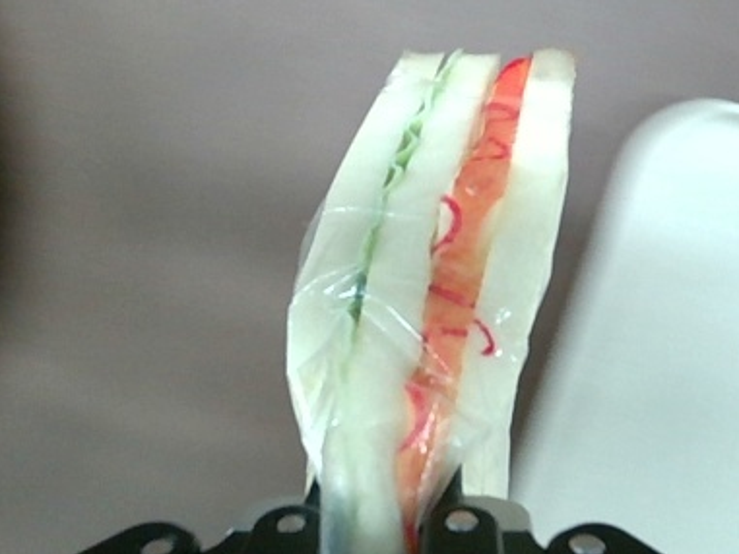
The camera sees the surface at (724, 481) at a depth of 29 cm.
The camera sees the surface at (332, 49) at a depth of 27 cm.
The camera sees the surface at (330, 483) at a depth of 13 cm.
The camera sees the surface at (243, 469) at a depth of 32 cm.
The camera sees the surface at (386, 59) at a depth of 27 cm.
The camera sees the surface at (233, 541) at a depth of 13 cm.
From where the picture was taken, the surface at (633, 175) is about 27 cm away.
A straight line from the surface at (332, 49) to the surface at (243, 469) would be 17 cm long.
